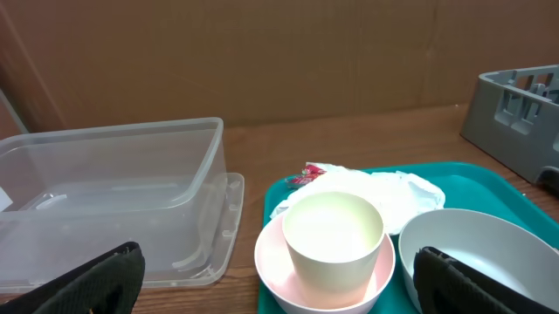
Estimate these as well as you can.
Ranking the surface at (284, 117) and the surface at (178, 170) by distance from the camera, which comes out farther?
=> the surface at (284, 117)
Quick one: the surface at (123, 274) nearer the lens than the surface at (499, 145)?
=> yep
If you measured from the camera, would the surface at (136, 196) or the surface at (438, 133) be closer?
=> the surface at (136, 196)
